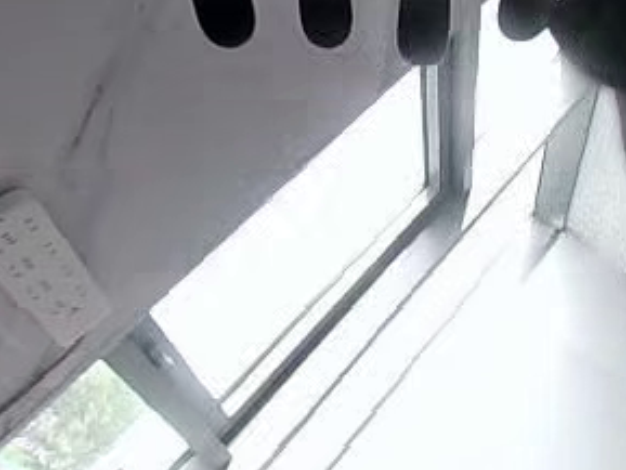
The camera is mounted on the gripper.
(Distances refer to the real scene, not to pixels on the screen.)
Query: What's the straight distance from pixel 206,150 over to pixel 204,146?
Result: 0.3 inches
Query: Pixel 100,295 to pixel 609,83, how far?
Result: 33.7 inches
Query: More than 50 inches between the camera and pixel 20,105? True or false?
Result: False
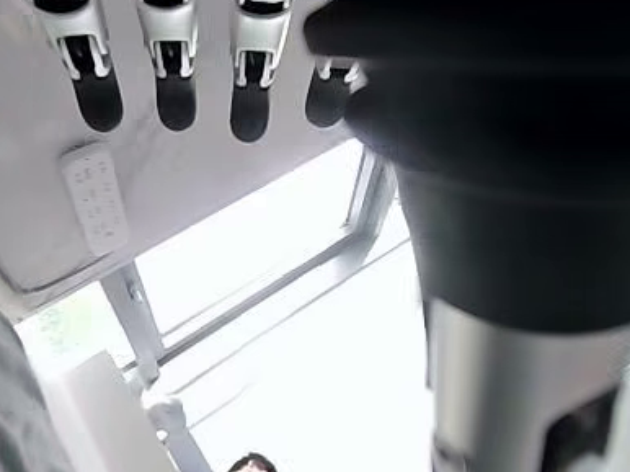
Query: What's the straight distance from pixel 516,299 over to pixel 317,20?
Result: 1.7 inches
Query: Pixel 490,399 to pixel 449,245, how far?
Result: 0.8 inches
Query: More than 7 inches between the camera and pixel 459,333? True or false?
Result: False
